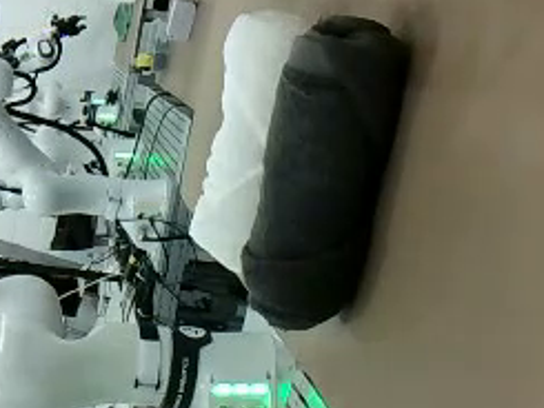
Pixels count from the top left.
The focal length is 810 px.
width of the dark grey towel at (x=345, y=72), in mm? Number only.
78
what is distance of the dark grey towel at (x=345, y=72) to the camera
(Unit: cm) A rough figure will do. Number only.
49
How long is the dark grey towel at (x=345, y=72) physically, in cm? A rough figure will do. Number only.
21
